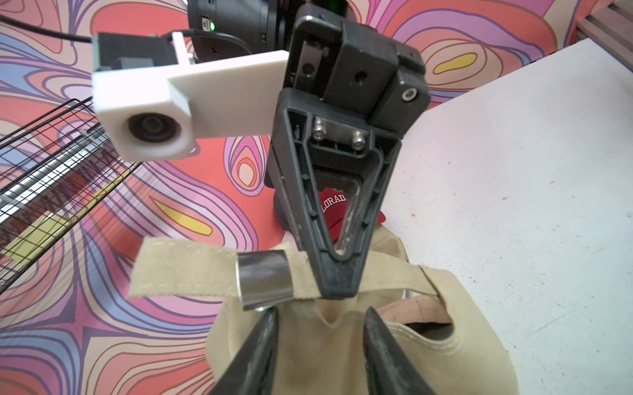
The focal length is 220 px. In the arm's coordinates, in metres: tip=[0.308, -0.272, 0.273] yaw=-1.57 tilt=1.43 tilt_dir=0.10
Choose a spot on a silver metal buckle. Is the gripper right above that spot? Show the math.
Silver metal buckle: pixel (265, 278)
Spot straight below the gripper: (318, 319)
Error right in the image ~ 0.002 m
Error up in the image ~ 0.000 m
Image right, in the arm's axes = (cos(yaw), sin(yaw)) = (cos(-1.57), sin(-1.57)) = (0.001, -1.000)
Image up, in the arm's axes = (-sin(yaw), cos(yaw)) = (1.000, 0.001)
Move = error right * image right + error up * image up = 0.002 * (0.001, -1.000) + 0.000 * (1.000, 0.001) = (0.000, -0.002) m
New position = tip + move = (0.308, -0.272) + (0.000, -0.002) = (0.308, -0.274) m
Distance to move = sqrt(0.000**2 + (-0.002)**2) = 0.002 m
Lined up (within 0.02 m)? 0.002 < 0.02, so yes
